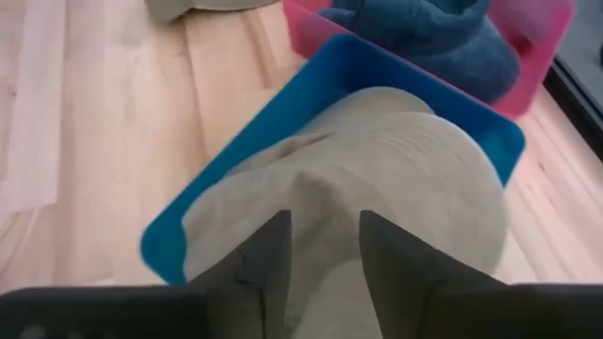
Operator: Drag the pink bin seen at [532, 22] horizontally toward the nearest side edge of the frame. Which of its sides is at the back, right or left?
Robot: left
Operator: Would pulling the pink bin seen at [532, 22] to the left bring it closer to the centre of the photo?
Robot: yes
